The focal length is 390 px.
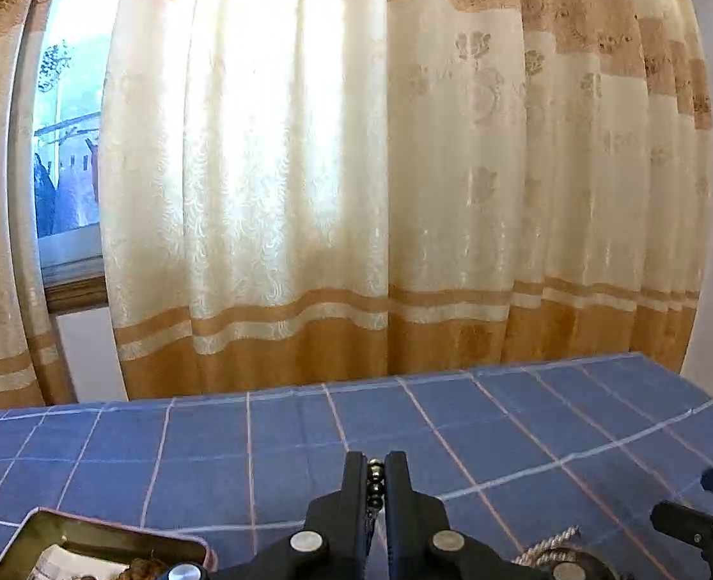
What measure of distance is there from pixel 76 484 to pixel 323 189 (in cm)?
64.9

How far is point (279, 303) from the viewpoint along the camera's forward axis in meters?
0.730

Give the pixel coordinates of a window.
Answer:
[61, 145]

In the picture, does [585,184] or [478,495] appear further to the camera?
[585,184]

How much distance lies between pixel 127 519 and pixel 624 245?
1277 millimetres

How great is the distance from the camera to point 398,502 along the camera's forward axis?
0.084 m

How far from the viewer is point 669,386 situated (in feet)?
1.434

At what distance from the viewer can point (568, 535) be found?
21.5 centimetres

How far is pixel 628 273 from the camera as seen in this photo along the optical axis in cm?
100.3

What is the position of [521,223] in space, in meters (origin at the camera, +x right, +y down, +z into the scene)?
(0.395, -0.175, 0.894)

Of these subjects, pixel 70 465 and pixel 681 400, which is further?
pixel 681 400

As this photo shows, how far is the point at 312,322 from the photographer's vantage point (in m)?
0.816

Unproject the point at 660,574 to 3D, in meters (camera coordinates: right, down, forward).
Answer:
(0.218, 0.188, 0.159)

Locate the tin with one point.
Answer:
(48, 523)

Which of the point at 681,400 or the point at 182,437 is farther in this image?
the point at 681,400

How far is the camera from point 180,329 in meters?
0.745

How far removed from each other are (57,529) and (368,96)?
0.761 metres

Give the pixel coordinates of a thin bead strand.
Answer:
(375, 484)

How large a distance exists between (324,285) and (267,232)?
0.185 meters

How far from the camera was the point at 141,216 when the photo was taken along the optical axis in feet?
2.125
